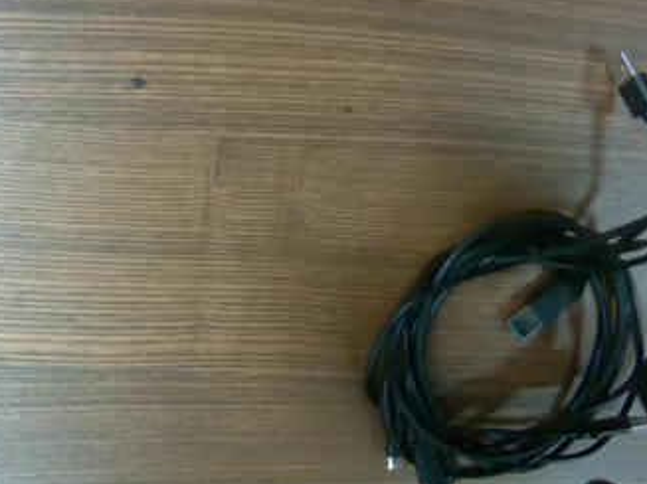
What depth does the camera see the spot at (x=487, y=435) at?
Answer: Approximately 31.2 cm
Range to the spot at (x=224, y=386)?
Answer: Approximately 28.3 cm
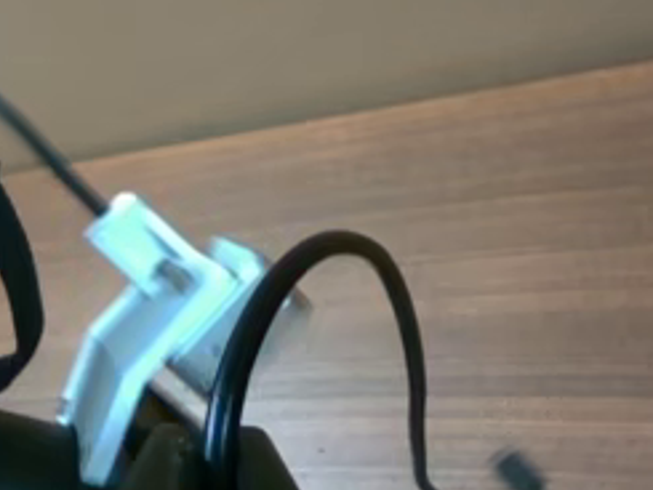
What depth does the camera see the spot at (x=582, y=153) at?
Answer: Approximately 57.6 cm
Range to the spot at (x=550, y=134)?
Answer: Approximately 59.4 cm
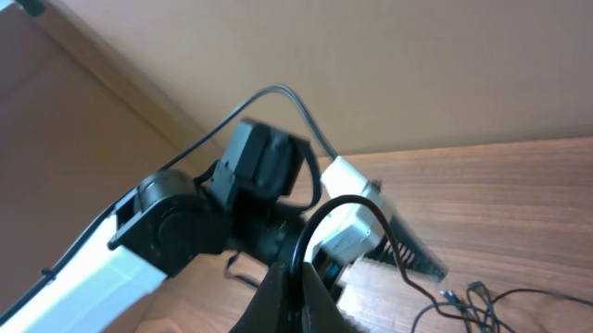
What depth does the camera see the spot at (x=63, y=47) at?
Answer: Approximately 80.4 cm
Range to the spot at (x=42, y=290)?
Answer: Approximately 22.5 cm
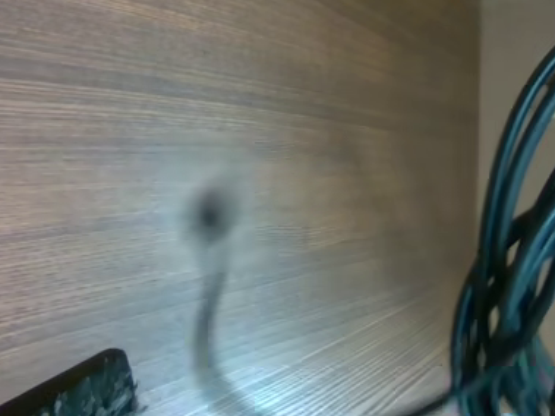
What depth does the camera see the spot at (x=78, y=413) at?
Answer: Approximately 8.2 cm
Range to the spot at (x=164, y=358)?
Answer: Approximately 40.6 cm
